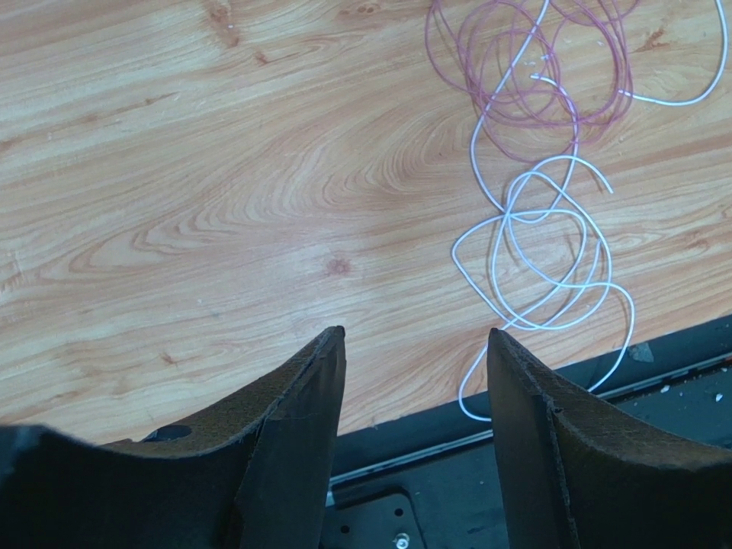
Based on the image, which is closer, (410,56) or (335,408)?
(335,408)

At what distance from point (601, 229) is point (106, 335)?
346 mm

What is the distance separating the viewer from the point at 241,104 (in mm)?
328

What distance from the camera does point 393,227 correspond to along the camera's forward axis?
13.21 inches

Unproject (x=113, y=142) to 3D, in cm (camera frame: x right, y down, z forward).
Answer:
(-15.9, -8.4, 33.3)

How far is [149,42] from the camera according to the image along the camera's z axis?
32.4 cm

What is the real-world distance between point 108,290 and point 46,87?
131mm

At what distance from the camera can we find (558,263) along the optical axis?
0.34 m

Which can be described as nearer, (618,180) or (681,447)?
(681,447)

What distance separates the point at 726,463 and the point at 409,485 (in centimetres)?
35.1

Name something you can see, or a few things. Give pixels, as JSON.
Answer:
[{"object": "purple cable", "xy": [525, 69]}, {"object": "white cable", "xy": [542, 258]}]

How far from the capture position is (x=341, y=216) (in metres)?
0.34

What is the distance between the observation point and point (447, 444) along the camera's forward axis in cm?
35.9

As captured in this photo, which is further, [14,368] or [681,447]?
[14,368]

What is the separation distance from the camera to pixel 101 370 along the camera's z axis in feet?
1.15

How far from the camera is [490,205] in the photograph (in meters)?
0.33

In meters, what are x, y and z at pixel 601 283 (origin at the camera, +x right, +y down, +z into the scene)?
(0.157, 0.006, 0.314)

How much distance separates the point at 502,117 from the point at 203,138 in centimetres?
19.7
